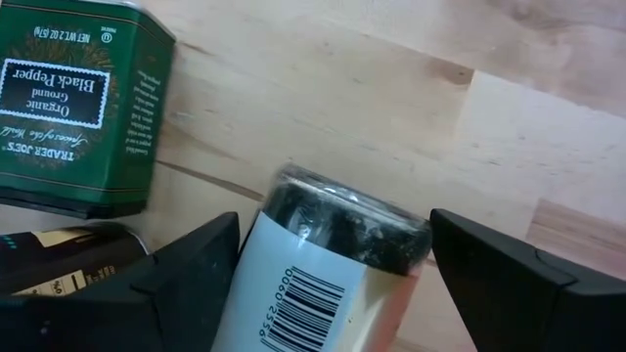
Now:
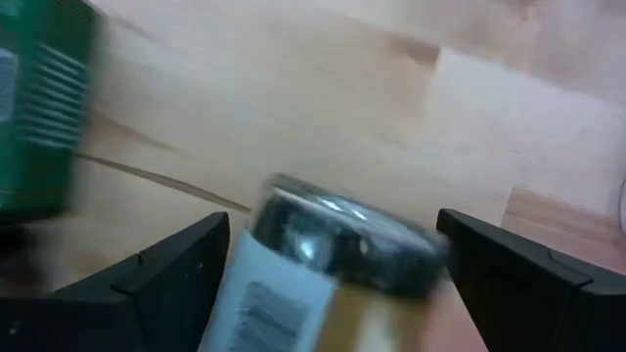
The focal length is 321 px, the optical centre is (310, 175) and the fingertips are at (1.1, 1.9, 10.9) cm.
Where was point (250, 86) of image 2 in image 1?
[299, 101]
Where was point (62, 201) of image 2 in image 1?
[144, 199]
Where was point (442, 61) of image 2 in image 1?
[475, 81]
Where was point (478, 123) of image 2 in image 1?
[507, 138]
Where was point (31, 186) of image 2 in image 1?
[123, 185]
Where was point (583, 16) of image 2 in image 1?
[613, 42]
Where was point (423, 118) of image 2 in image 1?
[454, 133]
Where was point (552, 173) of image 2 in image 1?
[577, 186]
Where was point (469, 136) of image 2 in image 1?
[499, 150]
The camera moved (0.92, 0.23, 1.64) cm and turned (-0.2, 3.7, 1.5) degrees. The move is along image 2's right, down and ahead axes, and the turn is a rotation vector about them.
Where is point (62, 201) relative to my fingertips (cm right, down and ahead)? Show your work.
Match in image 1: (144, 199)
Lens distortion: small
With the camera's turn undone = (144, 199) rotated by (0.2, -3.7, -1.5) degrees = (118, 204)
Shift in x = 118 - 62 = 56 px
Pixels from centre = 118 - 310 = -192 px
Depth = (focal length × move right - pixels from centre × move ahead) / shift = (321 × 0.92 - (-192) × 1.64) / 56 = (295.32 - (-314.88)) / 56 = 610.2 / 56 = 10.9 cm
Right of the camera ≈ -8.6 cm
Down from the camera ≈ 0.9 cm
Offset = (right, down, depth) - fingertips = (-8.6, 0.9, 10.9) - (1.1, 1.9, 10.9) = (-9.7, -1.0, 0.0) cm
Is that point where the fingertips would close? no
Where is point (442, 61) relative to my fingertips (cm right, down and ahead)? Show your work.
Match in image 1: (475, 81)
Lens distortion: small
With the camera's turn undone = (475, 81) rotated by (0.2, -3.7, -1.5) degrees = (447, 79)
Shift in y = 79 - 61 = 18 px
Pixels from centre = 79 - 175 = -96 px
Depth = (focal length × move down - pixels from centre × move ahead) / shift = (321 × 0.23 - (-96) × 1.64) / 18 = (73.83 - (-157.44)) / 18 = 231.27 / 18 = 12.8 cm
Right of the camera = (x - centre x) × depth / focal length = (442 - 310) × 12.8 / 321 = 5.3 cm
Down from the camera = (y - centre y) × depth / focal length = (61 - 175) × 12.8 / 321 = -4.5 cm
Offset = (right, down, depth) - fingertips = (5.3, -4.5, 12.8) - (1.1, 1.9, 10.9) = (4.2, -6.4, 1.9) cm
Is that point where the fingertips would close? no
